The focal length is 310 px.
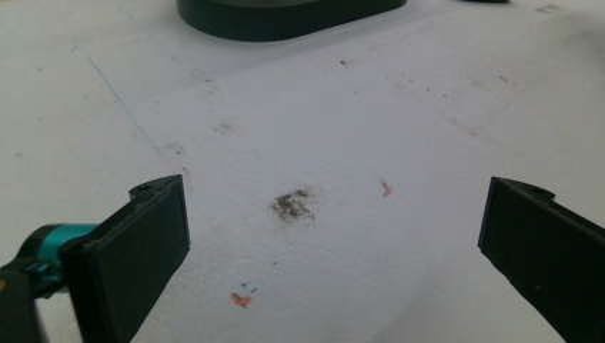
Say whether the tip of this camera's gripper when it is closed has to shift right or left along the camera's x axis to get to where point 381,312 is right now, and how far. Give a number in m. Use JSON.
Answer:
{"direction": "right", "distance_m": 0.025}

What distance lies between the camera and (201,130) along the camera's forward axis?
7.80 inches

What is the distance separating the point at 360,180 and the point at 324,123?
53 millimetres

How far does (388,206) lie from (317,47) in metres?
0.18

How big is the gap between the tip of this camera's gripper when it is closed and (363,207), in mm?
62

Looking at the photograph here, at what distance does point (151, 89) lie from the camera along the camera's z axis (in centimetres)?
22.2

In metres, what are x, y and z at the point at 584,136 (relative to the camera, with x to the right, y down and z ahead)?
(0.213, -0.027, 0.232)

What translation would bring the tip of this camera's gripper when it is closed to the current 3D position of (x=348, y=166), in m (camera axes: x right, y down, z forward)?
(0.018, -0.011, 0.075)

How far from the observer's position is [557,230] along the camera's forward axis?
0.07 m

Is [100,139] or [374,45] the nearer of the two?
[100,139]

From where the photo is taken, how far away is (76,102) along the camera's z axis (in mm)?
206

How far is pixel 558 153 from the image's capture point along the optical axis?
0.22 metres

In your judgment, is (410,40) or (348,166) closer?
(348,166)

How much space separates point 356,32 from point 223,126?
0.19 meters

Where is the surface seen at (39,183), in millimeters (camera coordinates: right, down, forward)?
(-138, 6, 161)

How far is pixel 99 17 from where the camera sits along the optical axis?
11.23 inches

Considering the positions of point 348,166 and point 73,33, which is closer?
point 348,166

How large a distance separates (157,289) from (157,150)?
126 millimetres

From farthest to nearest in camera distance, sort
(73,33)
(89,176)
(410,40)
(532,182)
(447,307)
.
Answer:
(410,40) → (73,33) → (532,182) → (89,176) → (447,307)

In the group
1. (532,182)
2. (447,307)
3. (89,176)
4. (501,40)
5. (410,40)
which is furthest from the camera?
(501,40)

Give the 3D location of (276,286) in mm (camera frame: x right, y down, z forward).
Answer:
(-12, 51, 137)

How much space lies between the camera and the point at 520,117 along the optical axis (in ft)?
0.79

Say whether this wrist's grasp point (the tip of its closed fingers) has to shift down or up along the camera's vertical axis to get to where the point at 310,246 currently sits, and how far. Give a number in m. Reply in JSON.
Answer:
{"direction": "down", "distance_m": 0.029}

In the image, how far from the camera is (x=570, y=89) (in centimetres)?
27.8

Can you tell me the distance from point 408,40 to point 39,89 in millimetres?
314

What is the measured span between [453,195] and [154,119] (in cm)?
19.2

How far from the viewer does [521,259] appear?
0.08 metres
